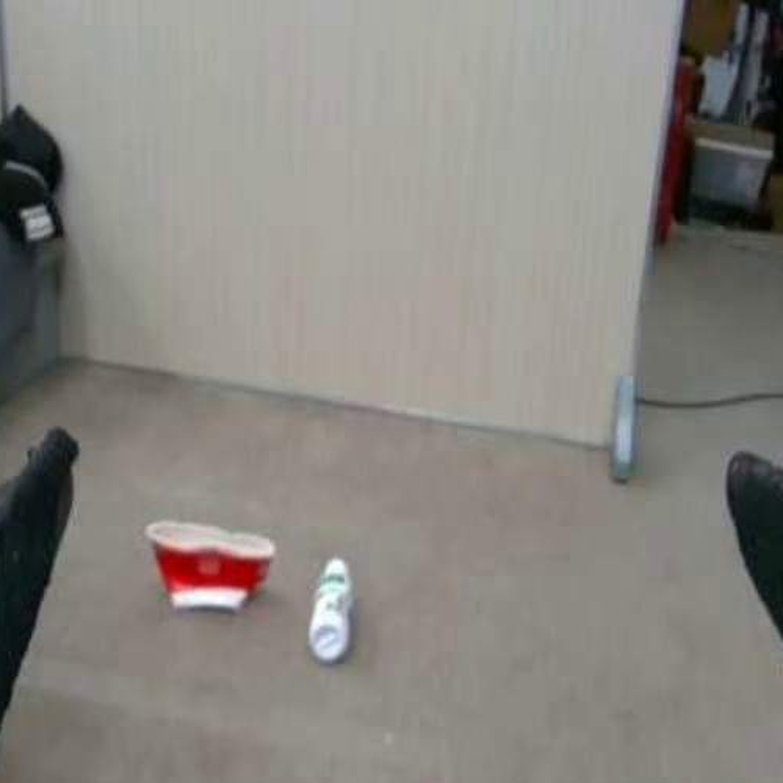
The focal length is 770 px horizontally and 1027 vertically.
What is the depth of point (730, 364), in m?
1.99
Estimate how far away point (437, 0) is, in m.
1.36
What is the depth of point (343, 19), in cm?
140.6
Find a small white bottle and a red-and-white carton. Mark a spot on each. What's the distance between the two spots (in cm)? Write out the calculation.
Small white bottle: pixel (331, 611), depth ~ 91.3 cm
Red-and-white carton: pixel (212, 566), depth ~ 97.1 cm
Difference across the image ~ 15.6 cm
Depth difference = 97.1 - 91.3 = 5.8 cm
Distance = sqrt(difference across the image**2 + depth difference**2) = sqrt(15.6**2 + 5.8**2) = 16.6 cm
